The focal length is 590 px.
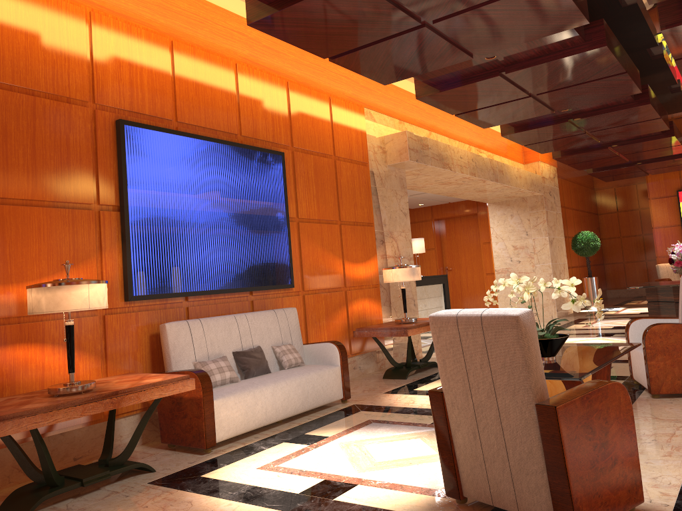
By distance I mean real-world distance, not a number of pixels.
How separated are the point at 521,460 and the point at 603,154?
1066 cm

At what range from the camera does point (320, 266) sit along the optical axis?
6.71 m

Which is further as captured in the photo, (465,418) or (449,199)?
(449,199)

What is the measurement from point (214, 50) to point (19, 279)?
2.91 m

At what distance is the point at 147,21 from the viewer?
5.15 m

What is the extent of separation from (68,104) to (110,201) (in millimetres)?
787

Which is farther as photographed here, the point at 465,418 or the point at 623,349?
the point at 623,349

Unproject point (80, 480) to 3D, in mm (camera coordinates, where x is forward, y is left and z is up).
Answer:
(3483, 1539, -1470)

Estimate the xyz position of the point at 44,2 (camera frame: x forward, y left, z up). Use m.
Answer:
(4.36, 2.19, 1.70)

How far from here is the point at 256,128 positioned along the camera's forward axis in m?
6.09

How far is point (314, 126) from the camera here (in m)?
6.93

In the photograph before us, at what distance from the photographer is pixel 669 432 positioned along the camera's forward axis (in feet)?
12.5

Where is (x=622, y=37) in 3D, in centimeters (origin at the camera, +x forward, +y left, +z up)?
(807, -385, 266)

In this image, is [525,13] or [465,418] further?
[525,13]

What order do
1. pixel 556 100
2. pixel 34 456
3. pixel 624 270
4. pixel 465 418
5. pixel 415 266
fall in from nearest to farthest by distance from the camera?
pixel 465 418, pixel 34 456, pixel 415 266, pixel 556 100, pixel 624 270

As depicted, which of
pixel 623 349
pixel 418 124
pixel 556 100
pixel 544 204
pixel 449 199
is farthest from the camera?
pixel 449 199

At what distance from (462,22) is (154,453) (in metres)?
4.27

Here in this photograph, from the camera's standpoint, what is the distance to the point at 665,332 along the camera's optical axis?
4745mm

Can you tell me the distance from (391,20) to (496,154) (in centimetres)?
755

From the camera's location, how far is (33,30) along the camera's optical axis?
4.27m

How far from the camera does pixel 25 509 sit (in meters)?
3.25

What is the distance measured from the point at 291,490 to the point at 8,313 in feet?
7.22

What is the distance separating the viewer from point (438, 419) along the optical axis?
291cm
